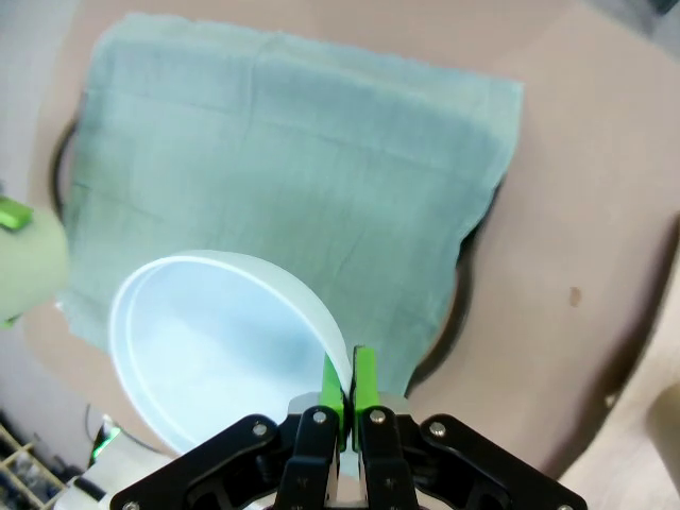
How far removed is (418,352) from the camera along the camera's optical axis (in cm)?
28.7

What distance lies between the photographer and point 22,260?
0.179 metres

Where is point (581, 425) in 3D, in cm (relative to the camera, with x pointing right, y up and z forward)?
(22.4, -15.3, 28.8)

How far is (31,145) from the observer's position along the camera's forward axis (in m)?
0.359

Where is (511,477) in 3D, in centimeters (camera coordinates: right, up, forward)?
(4.2, -5.3, 7.9)

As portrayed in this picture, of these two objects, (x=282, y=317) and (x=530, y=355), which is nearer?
(x=282, y=317)

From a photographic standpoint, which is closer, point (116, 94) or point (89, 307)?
point (116, 94)

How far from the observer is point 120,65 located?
0.300 metres

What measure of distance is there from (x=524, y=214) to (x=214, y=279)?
22.7cm

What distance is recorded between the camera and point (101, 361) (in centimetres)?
39.3

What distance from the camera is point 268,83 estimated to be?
0.277 m

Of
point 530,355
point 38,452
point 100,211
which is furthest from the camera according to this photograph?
point 38,452

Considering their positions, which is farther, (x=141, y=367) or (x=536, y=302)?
(x=536, y=302)

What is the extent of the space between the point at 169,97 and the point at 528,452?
18.42 inches

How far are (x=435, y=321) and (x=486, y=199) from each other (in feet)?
0.321

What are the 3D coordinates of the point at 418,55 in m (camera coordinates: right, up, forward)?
(0.059, 0.158, 0.263)

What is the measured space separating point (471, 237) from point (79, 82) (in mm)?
433

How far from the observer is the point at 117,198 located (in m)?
0.335

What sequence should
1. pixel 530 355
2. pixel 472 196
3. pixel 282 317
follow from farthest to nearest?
pixel 530 355 → pixel 472 196 → pixel 282 317

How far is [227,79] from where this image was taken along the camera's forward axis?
285 mm

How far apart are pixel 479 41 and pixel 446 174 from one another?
11.1 centimetres

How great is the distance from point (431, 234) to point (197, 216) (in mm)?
198

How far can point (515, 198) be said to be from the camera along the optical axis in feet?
0.881
